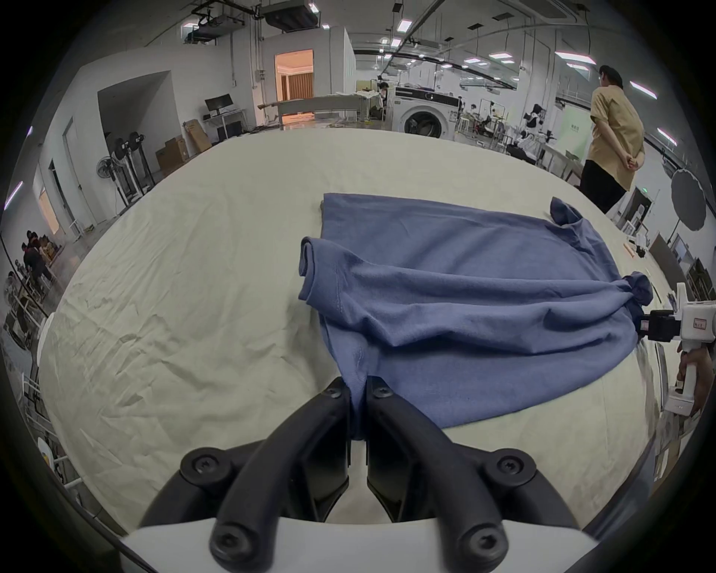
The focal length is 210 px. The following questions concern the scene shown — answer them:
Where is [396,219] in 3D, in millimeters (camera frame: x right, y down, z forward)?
(47, -85, 253)

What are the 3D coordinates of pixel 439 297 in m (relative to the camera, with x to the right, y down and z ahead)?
(0.075, 0.009, 0.187)

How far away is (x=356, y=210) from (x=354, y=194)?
38mm

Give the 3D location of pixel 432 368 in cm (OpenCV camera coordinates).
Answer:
(5.9, 6.5, 15.4)

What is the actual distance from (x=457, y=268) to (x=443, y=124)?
1968 millimetres

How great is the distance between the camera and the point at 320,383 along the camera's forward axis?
0.135 metres

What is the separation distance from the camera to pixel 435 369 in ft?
0.506

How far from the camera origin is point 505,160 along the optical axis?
639 mm

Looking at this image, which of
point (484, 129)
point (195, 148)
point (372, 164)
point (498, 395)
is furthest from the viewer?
point (484, 129)

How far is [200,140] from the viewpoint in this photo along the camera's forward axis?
10.012 ft

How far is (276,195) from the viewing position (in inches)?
11.73

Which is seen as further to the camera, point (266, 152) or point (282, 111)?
point (282, 111)

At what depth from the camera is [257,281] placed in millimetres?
188

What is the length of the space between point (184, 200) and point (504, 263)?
0.561 metres

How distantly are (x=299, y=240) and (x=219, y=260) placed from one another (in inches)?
3.77

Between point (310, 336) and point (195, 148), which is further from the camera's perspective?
point (195, 148)

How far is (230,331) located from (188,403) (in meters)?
0.071

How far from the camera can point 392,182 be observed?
343 mm

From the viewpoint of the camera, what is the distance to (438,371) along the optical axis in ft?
0.503

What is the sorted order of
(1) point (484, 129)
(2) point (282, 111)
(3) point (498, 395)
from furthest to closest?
(1) point (484, 129), (2) point (282, 111), (3) point (498, 395)

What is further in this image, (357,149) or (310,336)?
(357,149)

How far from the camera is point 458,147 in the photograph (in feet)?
2.121

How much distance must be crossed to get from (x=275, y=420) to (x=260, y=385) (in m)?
0.027
